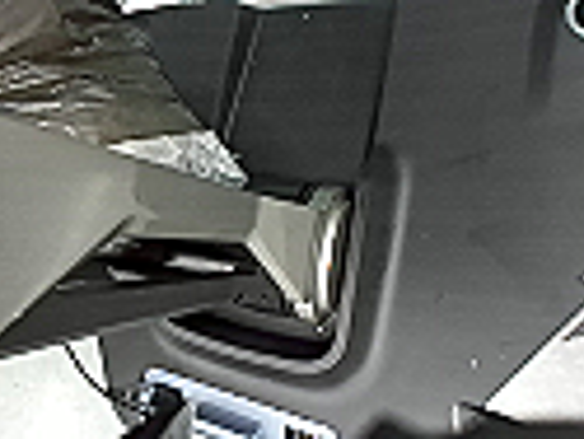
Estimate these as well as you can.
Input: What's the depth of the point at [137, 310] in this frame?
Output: Roughly 19.6 centimetres.
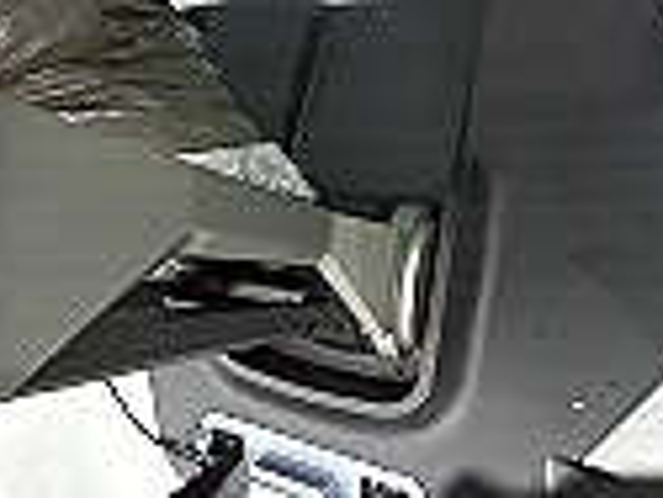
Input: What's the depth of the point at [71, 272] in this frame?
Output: Roughly 12.5 centimetres.
